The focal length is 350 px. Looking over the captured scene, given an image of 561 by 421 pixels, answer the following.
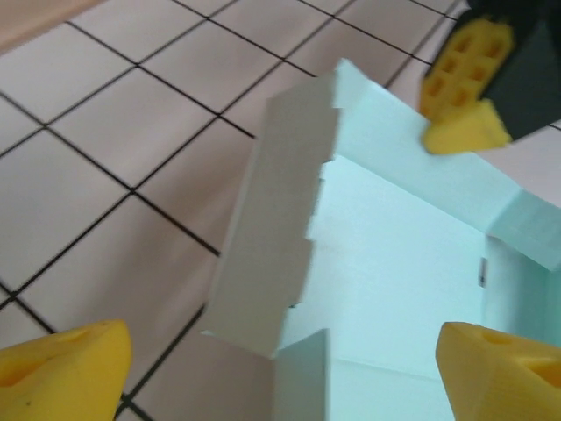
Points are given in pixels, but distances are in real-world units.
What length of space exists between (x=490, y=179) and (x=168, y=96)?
264 millimetres

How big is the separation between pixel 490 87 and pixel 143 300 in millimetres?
226

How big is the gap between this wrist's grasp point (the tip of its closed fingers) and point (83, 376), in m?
0.048

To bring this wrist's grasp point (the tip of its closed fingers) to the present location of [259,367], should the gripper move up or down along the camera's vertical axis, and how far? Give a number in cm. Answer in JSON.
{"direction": "down", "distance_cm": 6.0}

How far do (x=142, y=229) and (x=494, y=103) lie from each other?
0.737 feet

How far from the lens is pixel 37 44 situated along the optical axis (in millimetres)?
326

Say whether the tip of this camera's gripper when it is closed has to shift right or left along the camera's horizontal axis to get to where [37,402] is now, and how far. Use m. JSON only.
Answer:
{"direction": "left", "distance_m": 0.044}

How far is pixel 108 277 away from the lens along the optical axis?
0.228 meters

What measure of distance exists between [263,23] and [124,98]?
0.174 m

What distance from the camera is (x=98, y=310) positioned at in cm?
21.7

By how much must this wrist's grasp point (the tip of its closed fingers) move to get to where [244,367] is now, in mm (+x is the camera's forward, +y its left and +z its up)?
(115, 22, -60)

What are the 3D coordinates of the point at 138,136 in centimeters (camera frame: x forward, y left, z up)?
(28.6, 11.6, 6.3)

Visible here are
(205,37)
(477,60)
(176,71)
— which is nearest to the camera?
(477,60)

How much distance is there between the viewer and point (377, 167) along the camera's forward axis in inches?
7.76

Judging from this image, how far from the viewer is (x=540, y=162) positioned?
12.29 inches

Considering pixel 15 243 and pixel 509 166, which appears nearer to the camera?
pixel 15 243

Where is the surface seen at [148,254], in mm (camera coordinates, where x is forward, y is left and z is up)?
(238, 90, -29)

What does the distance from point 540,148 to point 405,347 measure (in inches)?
9.97

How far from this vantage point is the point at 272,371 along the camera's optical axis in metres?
0.210

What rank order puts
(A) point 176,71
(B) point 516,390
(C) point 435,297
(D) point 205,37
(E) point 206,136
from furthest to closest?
(D) point 205,37
(A) point 176,71
(E) point 206,136
(C) point 435,297
(B) point 516,390

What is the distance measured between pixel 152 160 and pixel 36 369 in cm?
22.6

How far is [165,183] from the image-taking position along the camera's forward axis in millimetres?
266

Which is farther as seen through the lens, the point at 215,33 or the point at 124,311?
the point at 215,33

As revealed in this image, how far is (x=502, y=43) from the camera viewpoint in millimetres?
158

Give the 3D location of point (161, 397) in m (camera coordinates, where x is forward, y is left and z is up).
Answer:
(0.197, 0.067, -0.106)

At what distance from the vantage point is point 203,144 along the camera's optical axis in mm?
288
